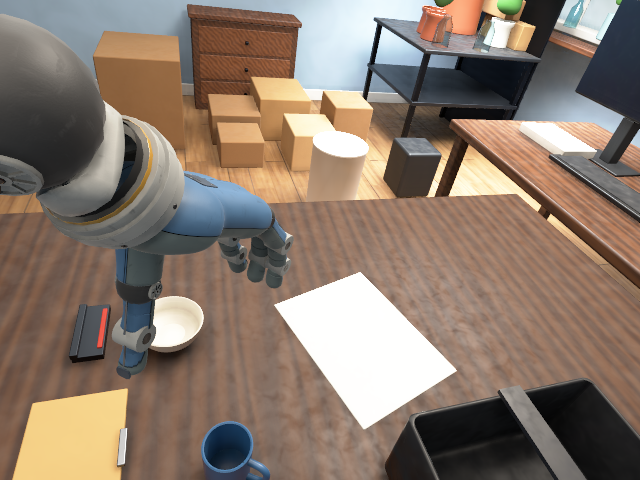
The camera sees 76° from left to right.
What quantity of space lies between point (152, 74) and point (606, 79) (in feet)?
8.265

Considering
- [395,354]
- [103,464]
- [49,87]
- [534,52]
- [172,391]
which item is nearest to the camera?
[49,87]

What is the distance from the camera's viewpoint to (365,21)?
150.62 inches

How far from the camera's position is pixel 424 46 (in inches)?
112.69

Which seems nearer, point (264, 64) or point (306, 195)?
point (306, 195)

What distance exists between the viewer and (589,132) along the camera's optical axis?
2308 millimetres

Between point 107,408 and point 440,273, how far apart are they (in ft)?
2.755

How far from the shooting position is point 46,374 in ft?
2.461

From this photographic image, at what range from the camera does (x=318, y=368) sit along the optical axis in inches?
33.05

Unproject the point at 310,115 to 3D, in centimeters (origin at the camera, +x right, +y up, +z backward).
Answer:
(-7.2, 93.7, -309.0)

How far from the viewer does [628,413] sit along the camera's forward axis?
2.815 ft

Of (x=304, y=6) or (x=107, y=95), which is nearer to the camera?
(x=107, y=95)

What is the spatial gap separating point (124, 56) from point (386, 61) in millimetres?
2548

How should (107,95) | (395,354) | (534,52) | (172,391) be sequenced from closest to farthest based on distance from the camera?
(172,391) → (395,354) → (107,95) → (534,52)

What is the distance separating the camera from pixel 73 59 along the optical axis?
19.7 centimetres

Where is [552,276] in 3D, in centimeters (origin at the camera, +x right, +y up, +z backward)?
(67.4, -10.6, -118.9)

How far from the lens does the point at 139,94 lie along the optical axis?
2.668 meters

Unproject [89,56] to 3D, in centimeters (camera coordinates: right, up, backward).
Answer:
(-191.2, 152.2, -340.6)

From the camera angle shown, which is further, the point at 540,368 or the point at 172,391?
the point at 540,368

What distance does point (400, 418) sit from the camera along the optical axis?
2.554ft

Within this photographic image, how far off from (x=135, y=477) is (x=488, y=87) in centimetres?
387.4

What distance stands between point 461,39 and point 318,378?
3.265 meters

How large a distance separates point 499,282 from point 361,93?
3497 millimetres
